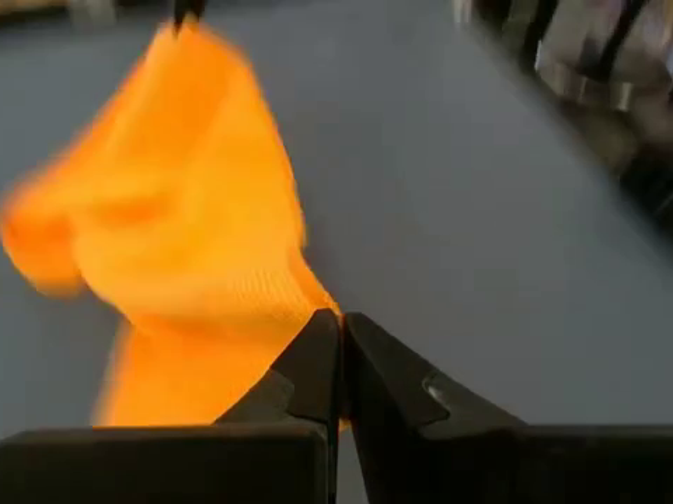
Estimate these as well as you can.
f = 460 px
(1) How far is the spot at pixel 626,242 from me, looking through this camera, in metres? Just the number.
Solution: 0.359
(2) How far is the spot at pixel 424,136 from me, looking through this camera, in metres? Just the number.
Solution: 0.434
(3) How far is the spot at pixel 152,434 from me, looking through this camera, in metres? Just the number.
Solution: 0.034
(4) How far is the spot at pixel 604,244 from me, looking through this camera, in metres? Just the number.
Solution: 0.359
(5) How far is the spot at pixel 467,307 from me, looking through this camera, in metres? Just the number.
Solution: 0.327
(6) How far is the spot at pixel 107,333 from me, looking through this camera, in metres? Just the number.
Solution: 0.305
